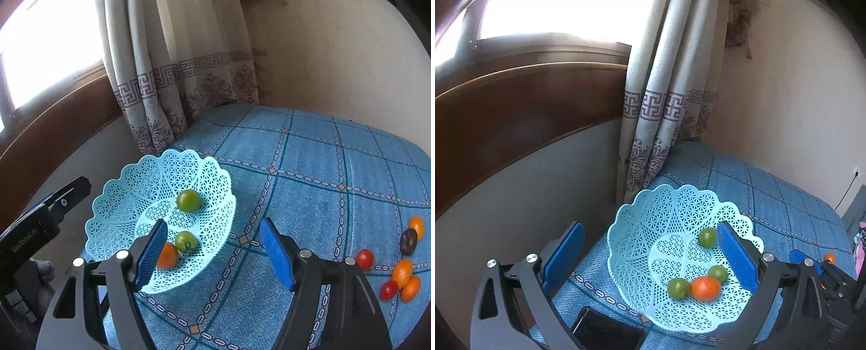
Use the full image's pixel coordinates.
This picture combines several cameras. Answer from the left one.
<question>I want to know how far the surface at column 267, row 183 is from the camera. Use inches. Reply in plain English.</question>
<answer>I'd estimate 9.9 in.</answer>
<question>Between the surface at column 255, row 244 and the lattice basket at column 129, row 194, how far is it, in inches? Reply in plain English.</question>
<answer>Looks like 8.3 in.</answer>
<question>What's the distance from my viewpoint to the blue tabletop at column 309, row 167, in inches? Reply in plain English.</question>
<answer>The camera is 10.0 in from the blue tabletop at column 309, row 167.</answer>
